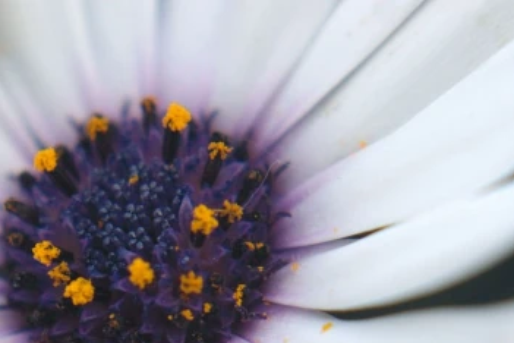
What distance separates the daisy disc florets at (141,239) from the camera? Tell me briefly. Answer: 9.6cm.
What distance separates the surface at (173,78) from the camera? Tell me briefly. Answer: 10.1cm.
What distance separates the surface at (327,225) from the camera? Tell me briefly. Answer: 9.2cm.
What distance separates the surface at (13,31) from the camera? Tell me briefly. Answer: 9.9cm.
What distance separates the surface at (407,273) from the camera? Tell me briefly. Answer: 8.2cm.
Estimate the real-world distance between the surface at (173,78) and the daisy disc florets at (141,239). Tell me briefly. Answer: approx 1.0cm
